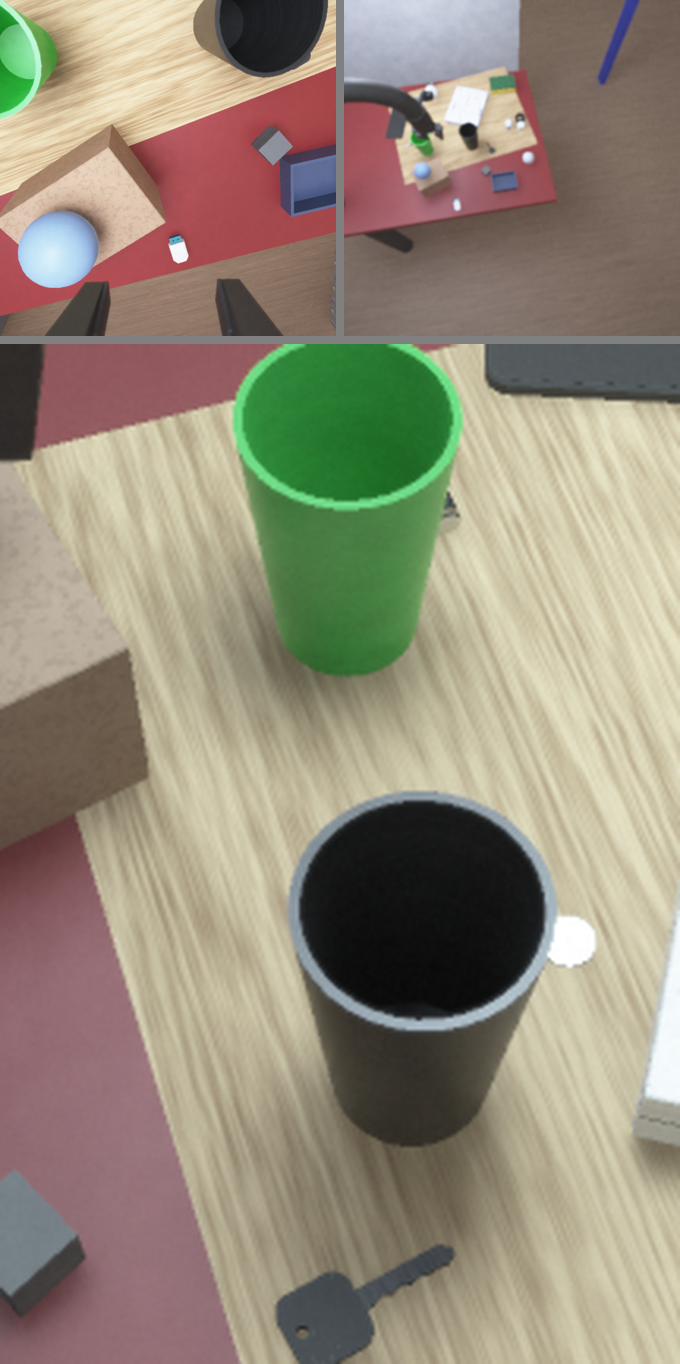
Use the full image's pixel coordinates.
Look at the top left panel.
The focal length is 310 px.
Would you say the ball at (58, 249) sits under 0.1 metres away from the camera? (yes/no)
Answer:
no
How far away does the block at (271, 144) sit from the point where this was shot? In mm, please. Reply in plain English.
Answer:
The block at (271, 144) sits 320 millimetres from the camera.
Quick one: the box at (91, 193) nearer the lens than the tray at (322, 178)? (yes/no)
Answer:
yes
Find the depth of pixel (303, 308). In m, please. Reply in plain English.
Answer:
Measured from the camera, pixel (303, 308) is 1.651 metres away.
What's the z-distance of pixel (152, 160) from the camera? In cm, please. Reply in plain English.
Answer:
The range from the camera to pixel (152, 160) is 33.3 centimetres.
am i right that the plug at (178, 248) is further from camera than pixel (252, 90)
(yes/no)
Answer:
yes
